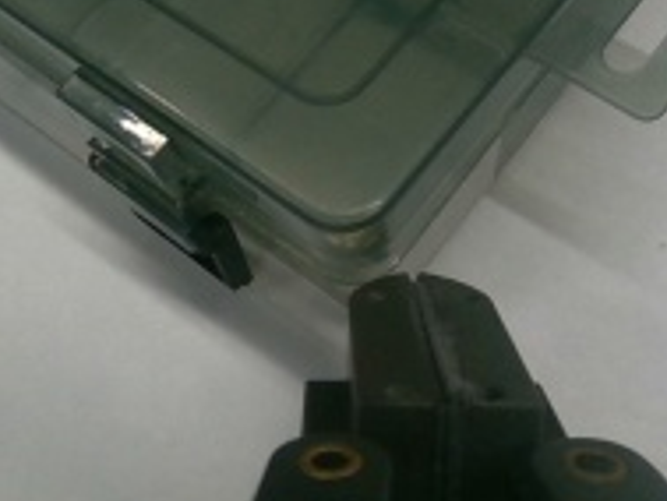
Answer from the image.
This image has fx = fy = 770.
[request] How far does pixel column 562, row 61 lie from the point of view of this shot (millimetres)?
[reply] 111 millimetres
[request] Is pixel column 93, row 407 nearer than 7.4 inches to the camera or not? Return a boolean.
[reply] True
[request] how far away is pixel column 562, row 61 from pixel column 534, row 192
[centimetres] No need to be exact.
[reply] 4 centimetres
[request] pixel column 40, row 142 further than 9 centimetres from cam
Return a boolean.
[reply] True
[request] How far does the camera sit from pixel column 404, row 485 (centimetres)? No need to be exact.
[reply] 8 centimetres
